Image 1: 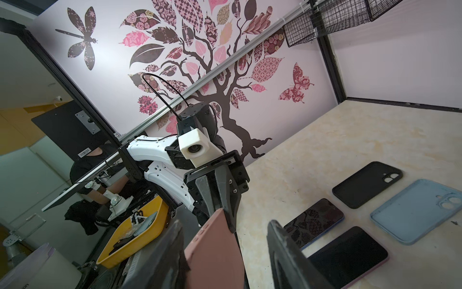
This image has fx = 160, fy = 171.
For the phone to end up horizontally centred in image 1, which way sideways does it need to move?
left
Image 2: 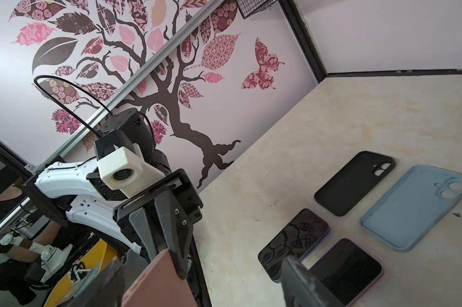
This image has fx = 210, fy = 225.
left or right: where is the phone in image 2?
right
